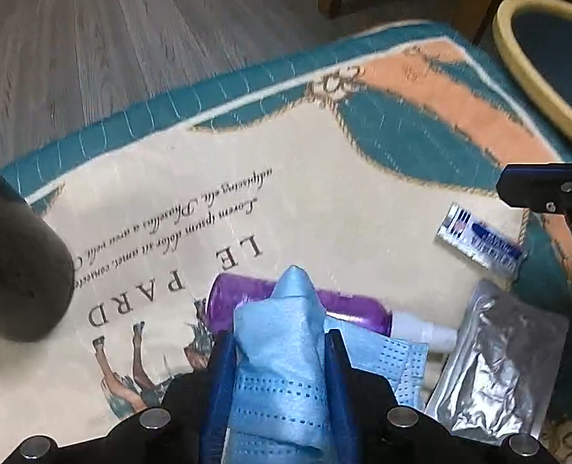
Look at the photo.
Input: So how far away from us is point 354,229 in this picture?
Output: 23.7 cm
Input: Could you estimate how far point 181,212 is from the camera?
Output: 24.3 cm
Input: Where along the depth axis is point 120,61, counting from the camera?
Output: 67.6 cm
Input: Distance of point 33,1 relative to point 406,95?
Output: 119.8 cm
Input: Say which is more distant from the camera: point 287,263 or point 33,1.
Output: point 33,1
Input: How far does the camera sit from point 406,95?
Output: 28.4 cm
